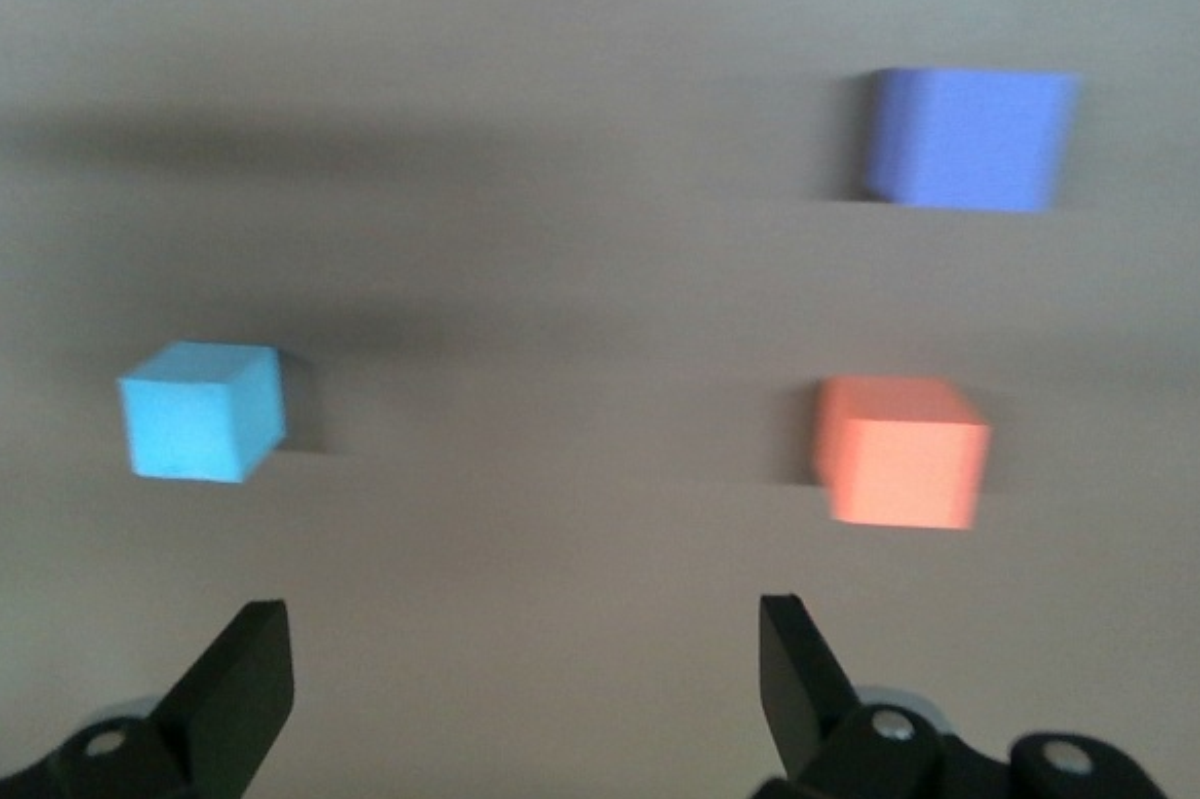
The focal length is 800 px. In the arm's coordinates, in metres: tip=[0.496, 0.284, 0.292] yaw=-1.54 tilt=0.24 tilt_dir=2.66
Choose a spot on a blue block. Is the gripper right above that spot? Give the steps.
Blue block: pixel (206, 409)
Spot straight below the gripper: (615, 262)
Error right in the image ≈ -0.216 m
Error up in the image ≈ -0.069 m
Image right, in the arm's axes = (cos(yaw), sin(yaw)) = (cos(-1.54), sin(-1.54)) = (0.031, -1.000)
Image up, in the arm's axes = (-sin(yaw), cos(yaw)) = (1.000, 0.031)
Move = error right * image right + error up * image up = -0.216 * (0.031, -1.000) + (-0.069) * (1.000, 0.031) = (-0.076, 0.214) m
Target = tip + move = (0.496, 0.284) + (-0.076, 0.214) = (0.420, 0.498) m
Length of the move = sqrt((-0.076)^2 + 0.214^2) = 0.227 m
Lined up (within 0.02 m)? 0.227 >= 0.02, so no
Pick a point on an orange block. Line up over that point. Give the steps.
Orange block: pixel (898, 440)
Spot straight below the gripper: (615, 262)
Error right in the image ≈ 0.146 m
Error up in the image ≈ -0.075 m
Image right, in the arm's axes = (cos(yaw), sin(yaw)) = (cos(-1.54), sin(-1.54)) = (0.031, -1.000)
Image up, in the arm's axes = (-sin(yaw), cos(yaw)) = (1.000, 0.031)
Move = error right * image right + error up * image up = 0.146 * (0.031, -1.000) + (-0.075) * (1.000, 0.031) = (-0.070, -0.148) m
Target = tip + move = (0.496, 0.284) + (-0.070, -0.148) = (0.426, 0.136) m
Length of the move = sqrt((-0.070)^2 + (-0.148)^2) = 0.164 m
Lined up before moving (within 0.02 m)? 0.164 >= 0.02, so no
